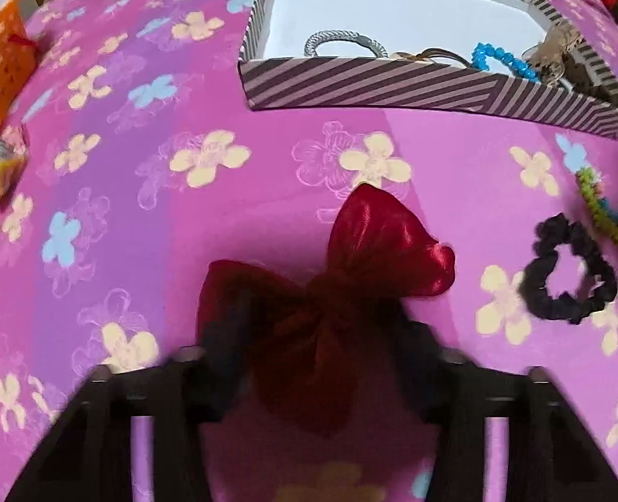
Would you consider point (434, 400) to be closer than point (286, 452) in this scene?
Yes

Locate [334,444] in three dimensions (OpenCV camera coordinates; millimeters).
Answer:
(10, 81, 109)

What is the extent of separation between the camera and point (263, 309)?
0.398 feet

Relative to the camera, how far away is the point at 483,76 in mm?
129

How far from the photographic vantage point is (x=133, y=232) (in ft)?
0.473

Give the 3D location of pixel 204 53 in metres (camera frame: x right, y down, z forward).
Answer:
(-0.085, -0.153, 0.195)

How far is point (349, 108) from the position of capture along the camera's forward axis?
0.544 feet

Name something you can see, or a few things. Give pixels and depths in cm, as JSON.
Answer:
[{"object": "black scrunchie", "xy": [569, 270], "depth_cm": 12.6}, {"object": "red satin bow", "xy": [348, 278], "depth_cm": 11.6}, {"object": "striped box", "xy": [373, 88], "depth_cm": 14.9}]

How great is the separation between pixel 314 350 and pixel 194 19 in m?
0.276

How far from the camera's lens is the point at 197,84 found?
18.1cm

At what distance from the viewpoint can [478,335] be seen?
12.0cm

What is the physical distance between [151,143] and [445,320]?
0.189 meters

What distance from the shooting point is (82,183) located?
15.8 centimetres

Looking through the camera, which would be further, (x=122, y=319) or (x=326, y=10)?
(x=326, y=10)

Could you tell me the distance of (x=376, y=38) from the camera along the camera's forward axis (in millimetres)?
189

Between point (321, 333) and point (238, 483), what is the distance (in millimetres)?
79

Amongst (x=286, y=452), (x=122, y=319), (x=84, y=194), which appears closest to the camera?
(x=286, y=452)

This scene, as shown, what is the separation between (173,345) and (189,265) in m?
0.039
